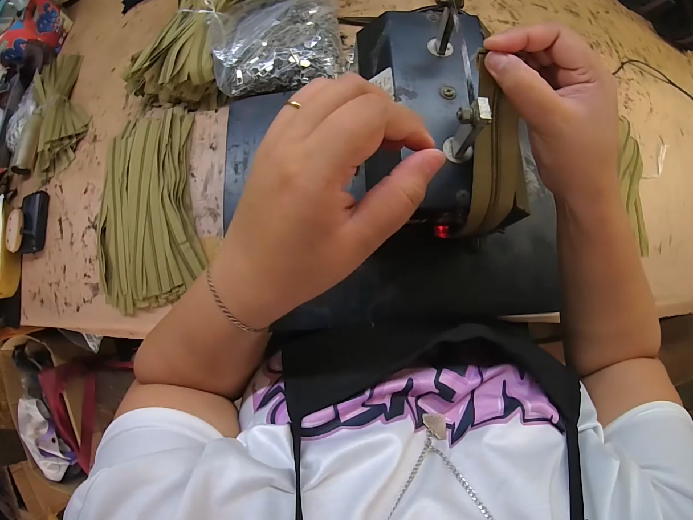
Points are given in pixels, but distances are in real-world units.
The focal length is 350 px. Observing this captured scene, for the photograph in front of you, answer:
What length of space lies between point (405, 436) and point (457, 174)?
0.586 feet

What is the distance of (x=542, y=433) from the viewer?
18.9cm

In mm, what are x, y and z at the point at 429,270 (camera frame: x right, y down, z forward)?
(90, 11, 376)

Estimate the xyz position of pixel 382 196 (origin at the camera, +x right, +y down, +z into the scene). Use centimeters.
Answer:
(1.7, -3.0, 16.4)

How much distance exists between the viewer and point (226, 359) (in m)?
0.226

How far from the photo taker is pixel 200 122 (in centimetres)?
43.7

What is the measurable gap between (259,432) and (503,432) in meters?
0.156

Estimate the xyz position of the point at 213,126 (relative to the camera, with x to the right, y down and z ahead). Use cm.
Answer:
(-18.4, -18.4, 43.3)

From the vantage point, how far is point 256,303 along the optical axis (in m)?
0.184

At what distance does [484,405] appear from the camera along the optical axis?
21.2 cm

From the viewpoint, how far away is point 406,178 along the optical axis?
16.2cm

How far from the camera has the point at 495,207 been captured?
227 millimetres

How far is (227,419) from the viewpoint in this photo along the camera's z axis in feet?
0.786

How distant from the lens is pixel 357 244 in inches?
6.64
